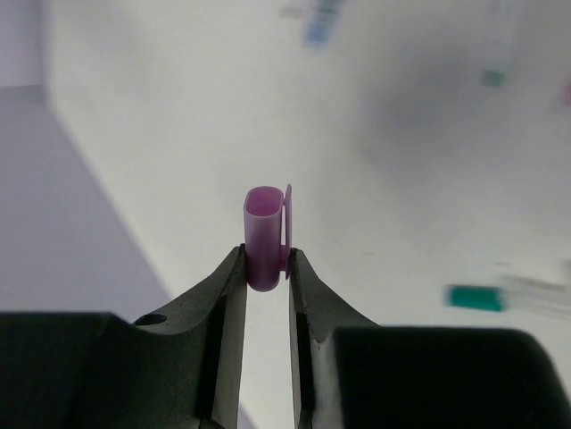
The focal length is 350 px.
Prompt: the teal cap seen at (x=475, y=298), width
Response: About 1.4 cm, judging by the image.

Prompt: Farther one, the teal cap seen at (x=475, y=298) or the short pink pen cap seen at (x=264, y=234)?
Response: The farther one is the teal cap.

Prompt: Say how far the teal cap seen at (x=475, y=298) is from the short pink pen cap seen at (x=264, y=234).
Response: Just about 15.0 cm.

